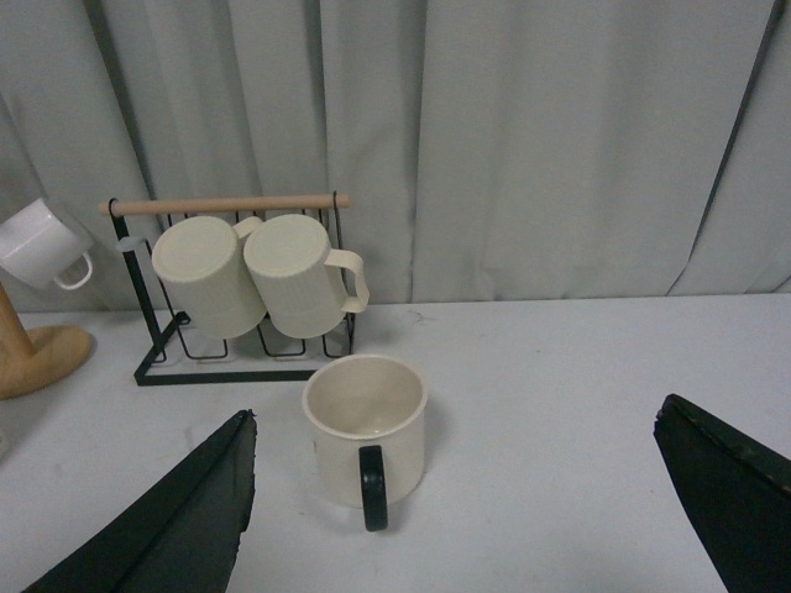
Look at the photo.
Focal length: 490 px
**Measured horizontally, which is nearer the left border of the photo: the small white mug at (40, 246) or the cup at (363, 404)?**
The small white mug

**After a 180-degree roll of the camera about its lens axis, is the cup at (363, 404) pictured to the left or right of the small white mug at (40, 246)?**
Left

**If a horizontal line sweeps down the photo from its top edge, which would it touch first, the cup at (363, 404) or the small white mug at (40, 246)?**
The small white mug

